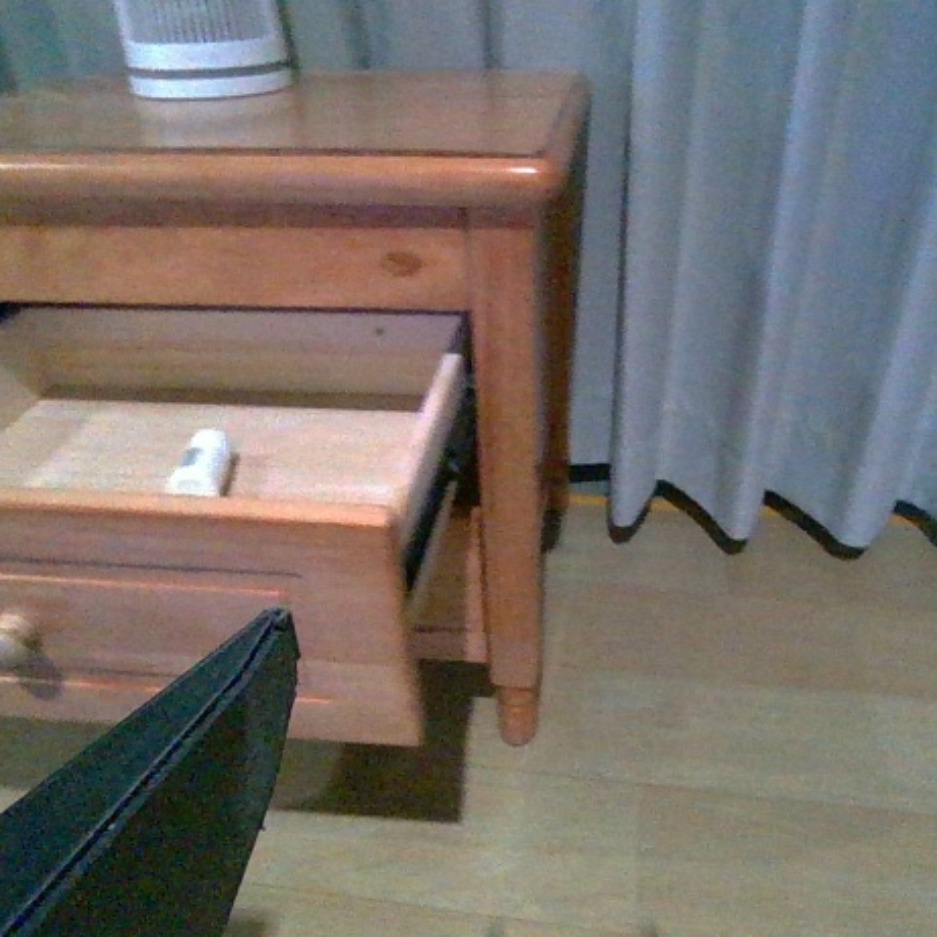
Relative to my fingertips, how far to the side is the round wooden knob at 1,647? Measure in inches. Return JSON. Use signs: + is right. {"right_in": -10}
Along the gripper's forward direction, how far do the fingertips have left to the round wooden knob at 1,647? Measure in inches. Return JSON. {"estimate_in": 8}
